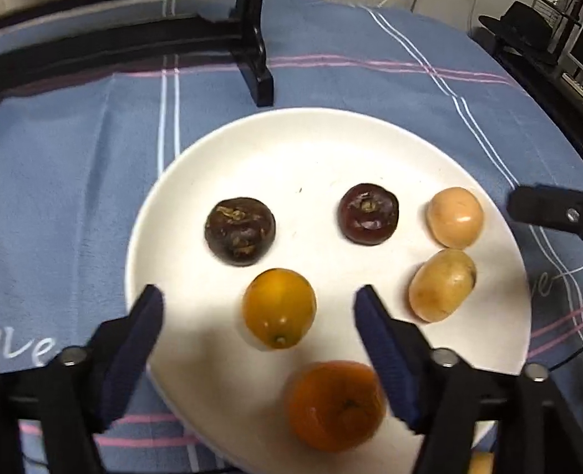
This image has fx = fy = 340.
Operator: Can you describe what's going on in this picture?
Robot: A round, pale dish holds several small fruit-like items, some dark and some lighter. It rests on a striped cloth, with black gripper parts showing around the edges of the view.
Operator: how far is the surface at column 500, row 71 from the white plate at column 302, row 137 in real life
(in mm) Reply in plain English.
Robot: Straight-line distance, the white plate at column 302, row 137 to the surface at column 500, row 71: 412 mm.
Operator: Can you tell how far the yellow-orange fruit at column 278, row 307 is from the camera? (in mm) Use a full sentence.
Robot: The yellow-orange fruit at column 278, row 307 sits 156 mm from the camera.
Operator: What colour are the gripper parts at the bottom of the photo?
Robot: Black
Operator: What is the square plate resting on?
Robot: The plate is round, and it's on a blue cloth.
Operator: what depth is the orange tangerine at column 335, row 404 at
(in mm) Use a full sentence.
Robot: From the viewpoint of this photo, the orange tangerine at column 335, row 404 is 133 mm away.
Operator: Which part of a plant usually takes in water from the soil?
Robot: The roots
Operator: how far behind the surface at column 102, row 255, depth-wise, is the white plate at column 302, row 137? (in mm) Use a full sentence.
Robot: Subtracting the depth of the surface at column 102, row 255 from that of the white plate at column 302, row 137 gives 57 mm.
